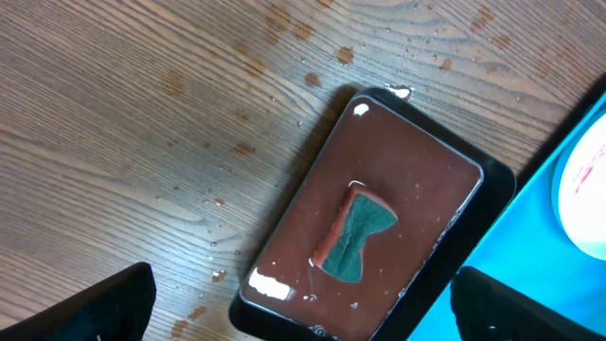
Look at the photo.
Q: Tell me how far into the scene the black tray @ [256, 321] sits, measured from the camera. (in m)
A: It's about 0.329m away.
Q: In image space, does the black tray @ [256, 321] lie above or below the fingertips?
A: In the 2D image, the black tray @ [256, 321] is below the fingertips.
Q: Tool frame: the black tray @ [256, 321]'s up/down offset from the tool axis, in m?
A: Approximately 0.218m down.
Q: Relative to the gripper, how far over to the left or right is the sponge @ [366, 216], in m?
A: Looks like 0.065m right.
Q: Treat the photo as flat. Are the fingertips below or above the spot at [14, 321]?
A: In the photo, the fingertips are above the spot at [14, 321].
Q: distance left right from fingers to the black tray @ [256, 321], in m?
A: Around 0.052m left.
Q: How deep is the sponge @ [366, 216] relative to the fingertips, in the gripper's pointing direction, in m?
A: Approx. 0.195m.
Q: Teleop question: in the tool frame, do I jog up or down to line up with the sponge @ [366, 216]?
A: It's down.
